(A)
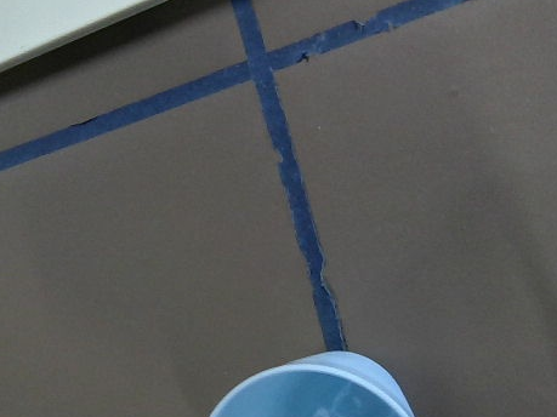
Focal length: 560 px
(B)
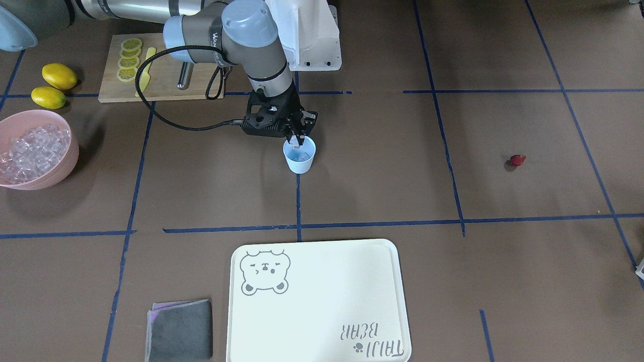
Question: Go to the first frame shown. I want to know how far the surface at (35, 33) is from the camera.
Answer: The camera's distance to the surface at (35, 33) comes out to 29.6 cm.

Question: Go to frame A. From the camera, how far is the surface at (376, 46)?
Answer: The surface at (376, 46) is at a depth of 25.9 cm.

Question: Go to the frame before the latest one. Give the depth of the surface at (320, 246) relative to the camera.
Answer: Seen from the camera, the surface at (320, 246) lies at a depth of 25.8 cm.

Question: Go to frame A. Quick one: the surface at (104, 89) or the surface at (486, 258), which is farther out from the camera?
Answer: In terms of distance to the camera, between the surface at (486, 258) and the surface at (104, 89) the larger belongs to the surface at (104, 89).

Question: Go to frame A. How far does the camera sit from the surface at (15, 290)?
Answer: The surface at (15, 290) sits 29.2 cm from the camera.

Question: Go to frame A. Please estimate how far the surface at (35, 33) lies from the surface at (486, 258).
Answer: A straight line from the surface at (35, 33) to the surface at (486, 258) would be 25.0 cm long.

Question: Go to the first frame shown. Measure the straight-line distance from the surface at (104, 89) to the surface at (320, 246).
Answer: As the crow flies, the surface at (104, 89) to the surface at (320, 246) is 13.7 cm.

